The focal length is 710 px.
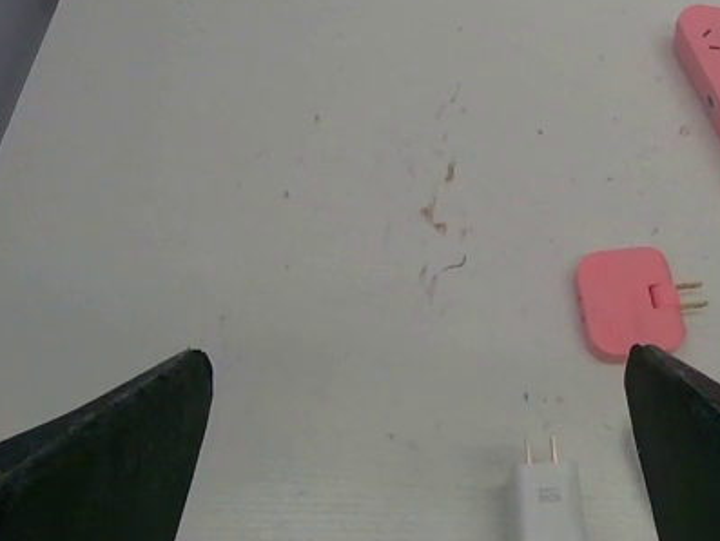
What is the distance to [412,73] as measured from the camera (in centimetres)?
49.7

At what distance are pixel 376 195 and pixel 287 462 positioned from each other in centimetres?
17.1

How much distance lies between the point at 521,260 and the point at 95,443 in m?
0.35

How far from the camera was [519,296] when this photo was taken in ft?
1.36

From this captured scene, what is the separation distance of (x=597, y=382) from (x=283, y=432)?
6.95 inches

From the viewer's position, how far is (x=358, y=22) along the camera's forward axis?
52.4 centimetres

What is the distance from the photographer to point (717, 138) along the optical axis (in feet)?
1.45

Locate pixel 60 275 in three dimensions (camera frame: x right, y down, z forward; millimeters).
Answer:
(-182, 2, 462)

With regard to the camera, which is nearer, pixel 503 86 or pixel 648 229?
pixel 648 229

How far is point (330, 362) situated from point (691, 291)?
0.22 m

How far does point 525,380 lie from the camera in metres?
0.39

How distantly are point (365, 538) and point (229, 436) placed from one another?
0.09m

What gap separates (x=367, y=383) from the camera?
40.5 cm

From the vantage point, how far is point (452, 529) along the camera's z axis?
0.37 meters

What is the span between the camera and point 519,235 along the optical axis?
0.43 metres

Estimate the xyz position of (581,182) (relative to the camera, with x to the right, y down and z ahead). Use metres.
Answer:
(0.143, -0.057, 0.442)

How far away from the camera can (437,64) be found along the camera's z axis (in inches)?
19.60

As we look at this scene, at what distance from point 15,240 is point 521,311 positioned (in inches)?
12.62

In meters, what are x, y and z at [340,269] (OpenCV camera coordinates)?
(-0.011, -0.001, 0.439)

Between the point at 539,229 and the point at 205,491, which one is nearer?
the point at 205,491

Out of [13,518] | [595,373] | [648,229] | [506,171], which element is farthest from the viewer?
[506,171]

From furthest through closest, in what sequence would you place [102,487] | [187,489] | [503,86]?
[503,86] > [187,489] > [102,487]

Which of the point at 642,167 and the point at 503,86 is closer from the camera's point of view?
the point at 642,167
